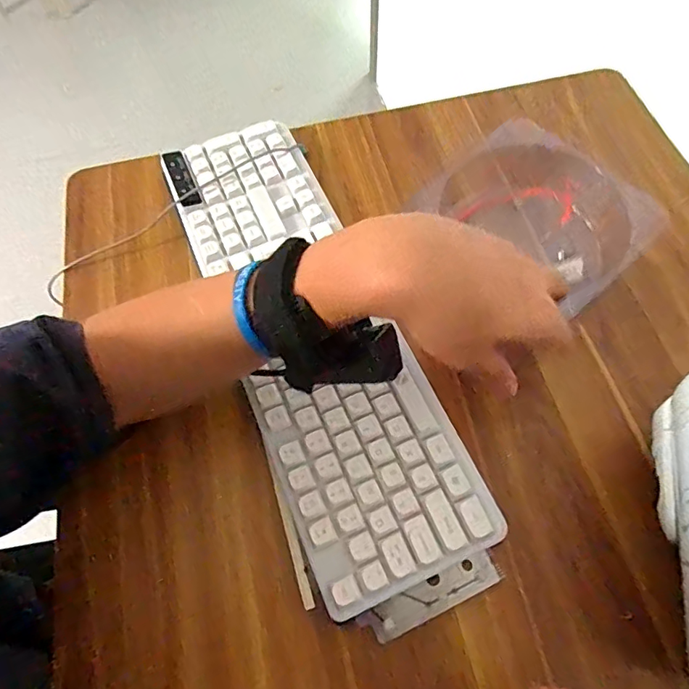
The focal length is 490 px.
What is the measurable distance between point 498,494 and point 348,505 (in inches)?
4.33

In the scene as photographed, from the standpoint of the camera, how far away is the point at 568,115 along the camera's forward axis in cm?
51.3

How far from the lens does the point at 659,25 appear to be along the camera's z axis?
133.1 centimetres

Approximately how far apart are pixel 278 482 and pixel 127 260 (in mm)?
262

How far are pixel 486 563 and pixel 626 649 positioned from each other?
97 millimetres

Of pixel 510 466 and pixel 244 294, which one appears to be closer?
pixel 244 294

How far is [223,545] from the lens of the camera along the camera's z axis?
346 mm

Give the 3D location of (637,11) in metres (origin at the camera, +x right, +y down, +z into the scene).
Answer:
(0.812, -0.921, 1.354)

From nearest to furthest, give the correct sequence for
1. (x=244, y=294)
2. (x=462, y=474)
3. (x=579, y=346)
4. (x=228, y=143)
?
1. (x=244, y=294)
2. (x=462, y=474)
3. (x=579, y=346)
4. (x=228, y=143)

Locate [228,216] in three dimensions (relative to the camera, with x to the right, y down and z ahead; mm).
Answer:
(-104, -115, 442)

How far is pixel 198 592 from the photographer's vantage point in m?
0.34

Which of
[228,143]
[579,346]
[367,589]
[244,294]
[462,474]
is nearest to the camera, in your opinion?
[244,294]

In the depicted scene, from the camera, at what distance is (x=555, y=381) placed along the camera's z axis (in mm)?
406

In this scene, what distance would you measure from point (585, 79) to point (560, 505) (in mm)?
455

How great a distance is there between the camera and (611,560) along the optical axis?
327 mm

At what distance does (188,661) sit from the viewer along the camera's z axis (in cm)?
31.8

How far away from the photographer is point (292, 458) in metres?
0.34

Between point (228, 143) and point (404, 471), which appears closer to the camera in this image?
point (404, 471)

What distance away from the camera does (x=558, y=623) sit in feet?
1.03

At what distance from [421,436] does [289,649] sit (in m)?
0.16

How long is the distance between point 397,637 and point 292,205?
0.35m

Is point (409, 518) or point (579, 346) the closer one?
point (409, 518)

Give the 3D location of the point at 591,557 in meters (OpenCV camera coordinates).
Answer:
(0.165, 0.142, 0.330)
